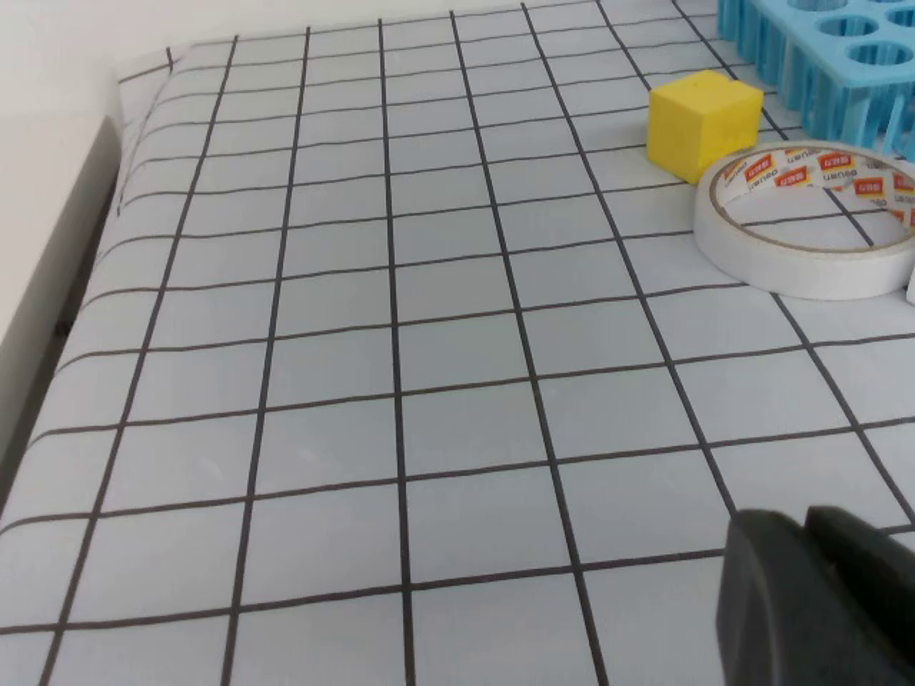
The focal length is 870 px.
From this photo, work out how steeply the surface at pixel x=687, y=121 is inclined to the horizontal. Roughly 88°
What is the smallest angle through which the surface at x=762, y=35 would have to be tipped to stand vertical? Roughly 16°
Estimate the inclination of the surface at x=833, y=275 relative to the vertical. Roughly 7°
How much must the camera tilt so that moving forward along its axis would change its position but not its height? Roughly 39°
